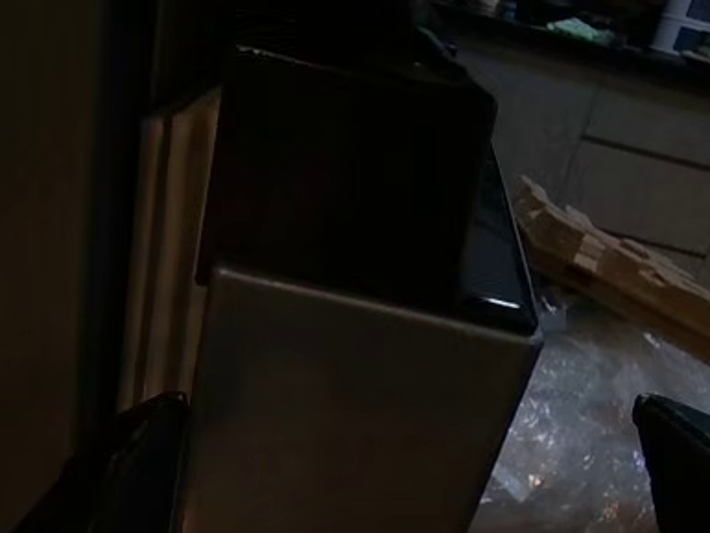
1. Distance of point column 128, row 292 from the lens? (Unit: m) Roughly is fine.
0.12
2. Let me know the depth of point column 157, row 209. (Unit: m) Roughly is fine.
0.11
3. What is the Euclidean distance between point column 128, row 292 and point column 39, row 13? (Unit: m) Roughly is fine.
0.04
